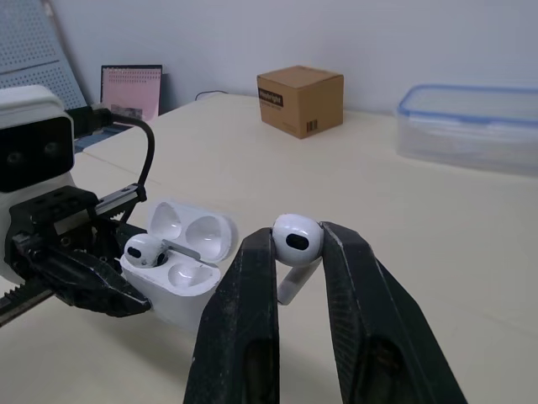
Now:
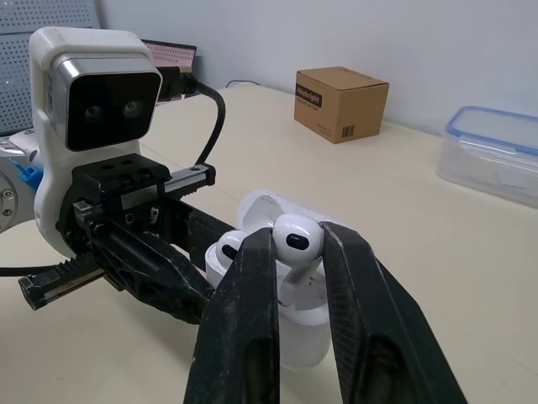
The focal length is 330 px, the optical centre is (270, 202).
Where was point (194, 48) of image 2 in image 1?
[160, 67]
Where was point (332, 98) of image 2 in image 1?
[291, 97]
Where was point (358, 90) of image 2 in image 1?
[314, 85]
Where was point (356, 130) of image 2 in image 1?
[320, 123]
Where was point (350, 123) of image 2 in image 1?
[312, 117]
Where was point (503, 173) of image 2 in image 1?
[455, 144]
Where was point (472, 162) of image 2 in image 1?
[426, 137]
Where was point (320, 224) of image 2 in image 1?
on the gripper
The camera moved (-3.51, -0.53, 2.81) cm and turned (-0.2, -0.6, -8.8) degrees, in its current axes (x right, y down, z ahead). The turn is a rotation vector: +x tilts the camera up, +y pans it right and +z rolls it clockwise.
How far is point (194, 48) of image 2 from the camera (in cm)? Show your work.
Same point in image 1: (160, 67)
Lens distortion: small
With the camera's turn undone = (160, 67) rotated by (0.2, 0.6, 8.8) degrees = (186, 51)
Disparity in x = 186 - 194 = -8 px, too small to triangulate
Estimated depth ≈ 104.4 cm
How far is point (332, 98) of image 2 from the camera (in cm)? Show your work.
Same point in image 1: (291, 97)
Lens distortion: small
With the camera's turn undone = (291, 97) rotated by (0.2, 0.6, 8.8) degrees = (310, 100)
Disparity in x = 310 - 332 = -22 px
Pixels from centre = 310 - 270 = 40 px
Depth = (focal length * move right - pixels from centre * move ahead) / disparity = (330 * (-3.51) - 40 * 2.81) / (-22) = (-1158.3 - 112.4) / (-22) = -1270.7 / (-22) = 57.8 cm
